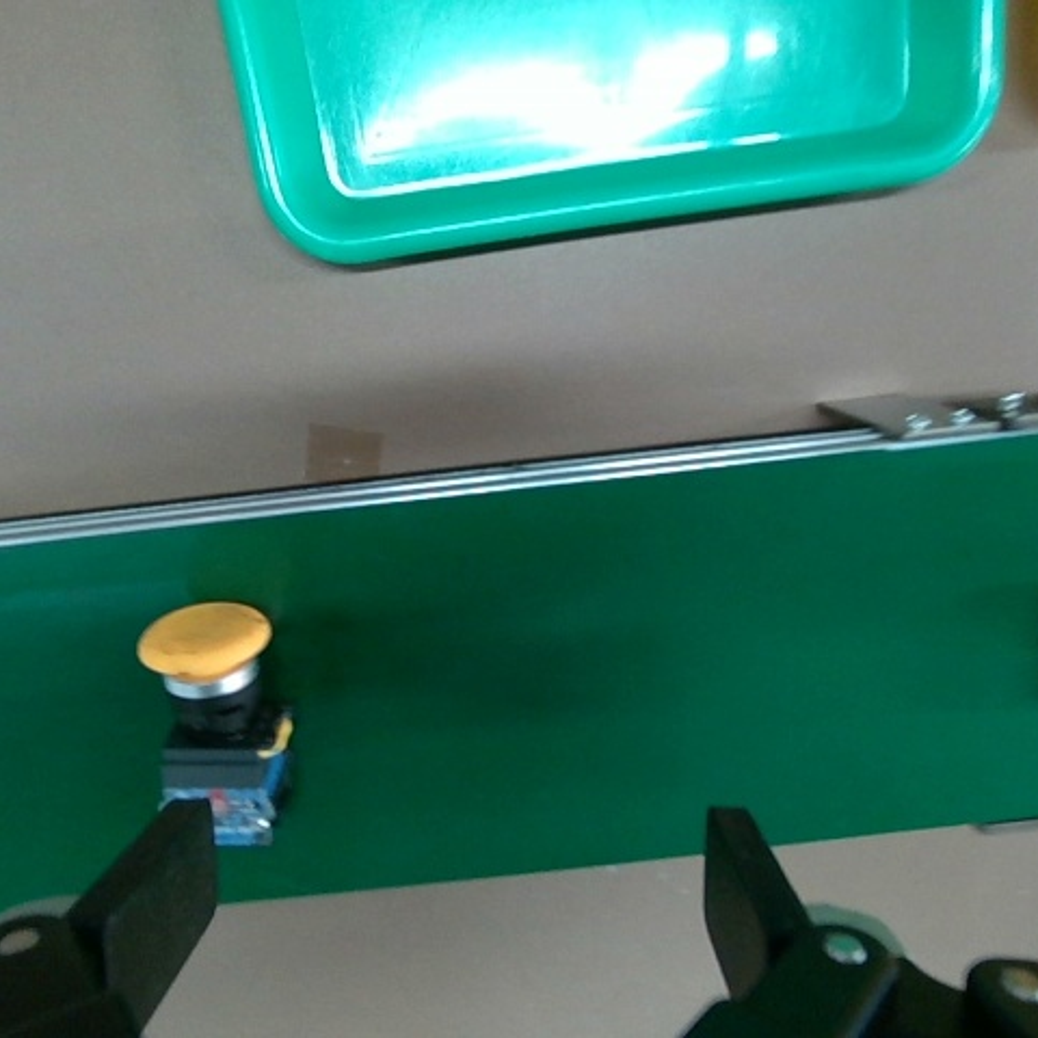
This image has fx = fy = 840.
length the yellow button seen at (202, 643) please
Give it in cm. 4.0 cm
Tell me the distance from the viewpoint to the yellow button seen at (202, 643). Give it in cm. 26.0 cm
